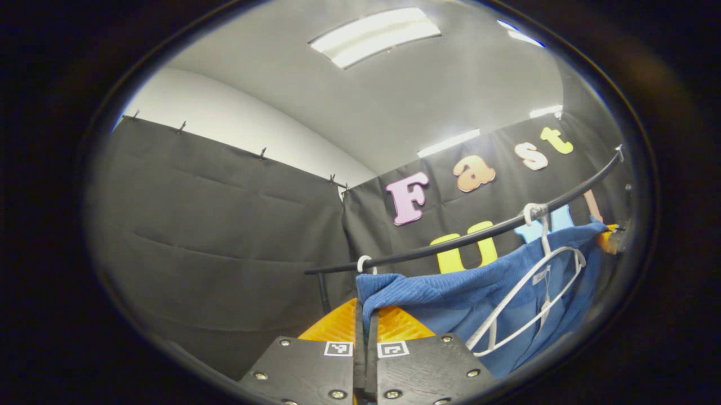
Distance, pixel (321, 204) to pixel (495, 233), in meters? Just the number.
1.098
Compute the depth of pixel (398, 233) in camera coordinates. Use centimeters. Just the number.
99.5
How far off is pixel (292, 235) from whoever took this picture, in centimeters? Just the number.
88.4
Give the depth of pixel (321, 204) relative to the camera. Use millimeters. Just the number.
1197
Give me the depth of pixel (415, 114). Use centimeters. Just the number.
191.1
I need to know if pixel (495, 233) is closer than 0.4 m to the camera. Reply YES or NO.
YES
